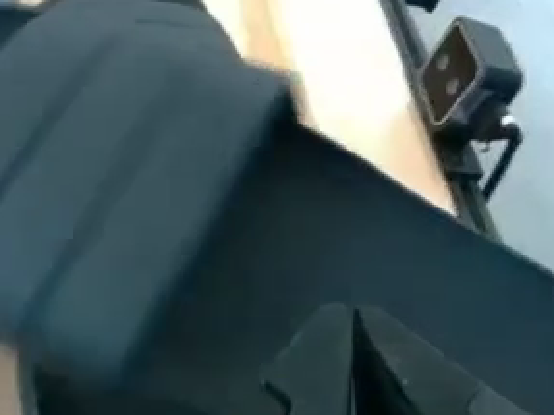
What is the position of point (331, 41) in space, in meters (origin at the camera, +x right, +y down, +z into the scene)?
(0.032, -0.097, 0.368)

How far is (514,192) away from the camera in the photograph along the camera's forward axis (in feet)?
5.148

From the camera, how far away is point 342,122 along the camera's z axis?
1.072 feet

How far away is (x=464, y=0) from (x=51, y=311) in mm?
2207

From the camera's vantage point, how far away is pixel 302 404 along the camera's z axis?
2.68 inches

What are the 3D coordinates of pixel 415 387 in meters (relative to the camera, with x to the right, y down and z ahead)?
(0.016, 0.021, 0.073)

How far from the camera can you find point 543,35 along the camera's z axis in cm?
210.9

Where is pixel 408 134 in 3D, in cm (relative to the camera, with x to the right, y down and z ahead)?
(7.1, -3.9, 33.7)

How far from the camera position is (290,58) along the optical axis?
347mm

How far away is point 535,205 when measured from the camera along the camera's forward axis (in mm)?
1561

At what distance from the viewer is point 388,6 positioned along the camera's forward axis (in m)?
0.416

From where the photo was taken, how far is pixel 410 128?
0.340m

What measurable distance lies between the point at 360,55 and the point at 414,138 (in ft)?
0.217

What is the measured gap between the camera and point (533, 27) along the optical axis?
6.974 feet
